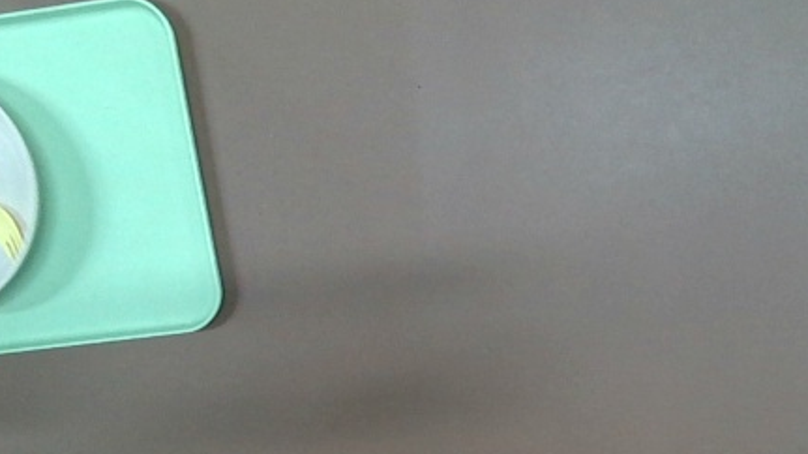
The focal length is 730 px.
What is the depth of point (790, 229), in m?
0.56
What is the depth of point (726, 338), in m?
0.58
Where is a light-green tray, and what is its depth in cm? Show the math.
Position in the image: (85, 77)
Opposite edges: (17, 14), (55, 346)
Size in pixels = √((55 - 17)² + (346 - 14)²) = 334 px
Real size ≈ 26.8 cm
Distance from the camera = focal length × real size / size in pixels = 730 × 26.8 / 334 = 58.6 cm
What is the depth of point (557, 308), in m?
0.59
